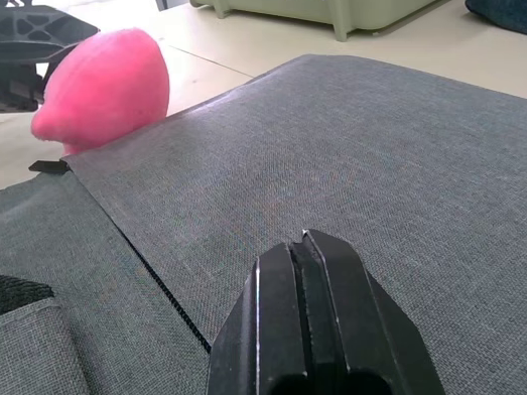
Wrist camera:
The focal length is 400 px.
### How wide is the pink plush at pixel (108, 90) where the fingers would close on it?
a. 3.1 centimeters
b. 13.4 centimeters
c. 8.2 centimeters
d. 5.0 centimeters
d.

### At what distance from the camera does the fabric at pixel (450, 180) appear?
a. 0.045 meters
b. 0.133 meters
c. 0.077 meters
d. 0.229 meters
b.

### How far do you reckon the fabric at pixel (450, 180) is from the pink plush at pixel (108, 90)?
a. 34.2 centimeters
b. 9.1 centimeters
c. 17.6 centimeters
c.

